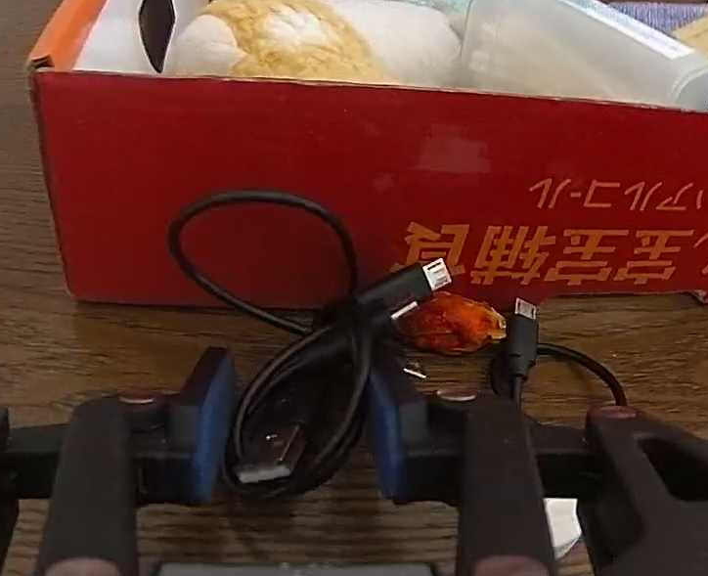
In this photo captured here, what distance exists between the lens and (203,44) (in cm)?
21.0

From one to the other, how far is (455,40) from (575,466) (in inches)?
7.80

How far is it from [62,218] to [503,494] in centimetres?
13.6

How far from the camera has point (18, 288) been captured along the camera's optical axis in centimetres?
20.1

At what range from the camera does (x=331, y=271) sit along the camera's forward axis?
0.19m

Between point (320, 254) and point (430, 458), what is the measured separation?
95mm

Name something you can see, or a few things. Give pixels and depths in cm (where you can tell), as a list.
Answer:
- plastic bottle [590,49]: 21.7 cm
- plush toy [296,39]: 21.0 cm
- coiled black USB cable [296,391]
- orange wrapped candy [448,325]: 19.4 cm
- red cardboard box [502,215]: 18.4 cm

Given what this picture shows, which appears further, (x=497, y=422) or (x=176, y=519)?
(x=176, y=519)

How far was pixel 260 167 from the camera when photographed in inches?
6.54

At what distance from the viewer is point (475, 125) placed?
6.40 inches

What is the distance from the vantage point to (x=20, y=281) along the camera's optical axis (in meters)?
0.20

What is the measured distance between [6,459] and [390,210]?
114mm

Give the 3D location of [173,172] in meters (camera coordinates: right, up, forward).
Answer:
(-0.042, 0.026, 0.165)

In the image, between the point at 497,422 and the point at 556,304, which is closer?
the point at 497,422

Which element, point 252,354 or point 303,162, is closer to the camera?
point 303,162

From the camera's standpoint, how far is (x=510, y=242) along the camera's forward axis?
191mm

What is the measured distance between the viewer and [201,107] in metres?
0.15

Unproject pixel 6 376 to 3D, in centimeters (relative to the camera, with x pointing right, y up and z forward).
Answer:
(-9.0, -2.6, 17.6)
